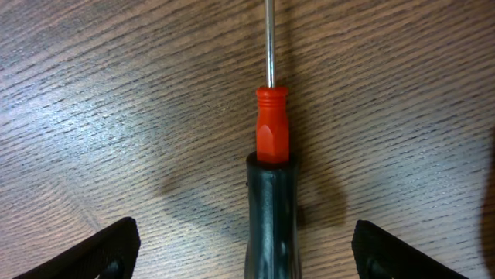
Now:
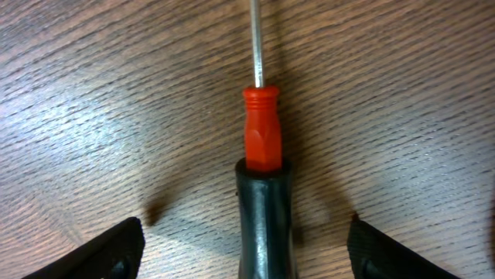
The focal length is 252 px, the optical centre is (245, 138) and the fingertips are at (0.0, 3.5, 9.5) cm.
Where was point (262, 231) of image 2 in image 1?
[270, 218]
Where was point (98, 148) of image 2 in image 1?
[120, 139]
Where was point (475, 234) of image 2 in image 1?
[466, 230]
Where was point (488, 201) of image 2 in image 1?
[478, 199]
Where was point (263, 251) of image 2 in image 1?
[269, 236]
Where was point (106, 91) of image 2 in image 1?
[130, 88]
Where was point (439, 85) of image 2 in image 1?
[433, 90]
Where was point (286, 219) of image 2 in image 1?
[290, 210]
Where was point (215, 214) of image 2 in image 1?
[224, 204]
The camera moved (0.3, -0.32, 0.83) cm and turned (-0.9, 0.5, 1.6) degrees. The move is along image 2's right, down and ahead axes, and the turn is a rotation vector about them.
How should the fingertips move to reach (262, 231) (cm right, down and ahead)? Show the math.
In image 1: (270, 218)
Lens distortion: small
Without the rotation = (270, 218) rotated by (0.9, -0.5, -1.6) degrees = (270, 213)
Disparity in y = 213 − 231 = -18 px
Pixels from centre = 213 − 138 = 75 px
Depth = (focal length × move down − pixels from centre × move ahead) / disparity = (252 × (-0.32) − 75 × 0.83) / (-18) = (-80.64 − 62.25) / (-18) = -142.89 / (-18) = 7.9 cm
Right of the camera = (x − centre x) × depth / focal length = (262 − 245) × 7.9 / 252 = 0.5 cm
Down from the camera = (y − centre y) × depth / focal length = (231 − 138) × 7.9 / 252 = 2.9 cm
Offset = (right, down, depth) − fingertips = (0.5, 2.9, 7.9) − (0.0, 3.5, 9.5) = (0.5, -0.6, -1.6) cm
Between the fingers? maybe
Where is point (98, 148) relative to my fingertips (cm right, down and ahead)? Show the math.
In image 1: (120, 139)
Lens distortion: small
Without the rotation = (120, 139) rotated by (0.9, -0.5, -1.6) degrees = (117, 139)
Disparity in x = 117 − 98 = 19 px
Pixels from centre = 117 − 245 = -128 px
Depth = (focal length × move right − pixels from centre × move ahead) / disparity = (252 × 0.3 − (-128) × 0.83) / 19 = (75.6 − (-106.24)) / 19 = 181.84 / 19 = 9.6 cm
Right of the camera = (x − centre x) × depth / focal length = (98 − 245) × 9.6 / 252 = -5.6 cm
Down from the camera = (y − centre y) × depth / focal length = (148 − 138) × 9.6 / 252 = 0.4 cm
Offset = (right, down, depth) − fingertips = (-5.6, 0.4, 9.6) − (0.0, 3.5, 9.5) = (-5.6, -3.1, 0.1) cm
Between the fingers? no
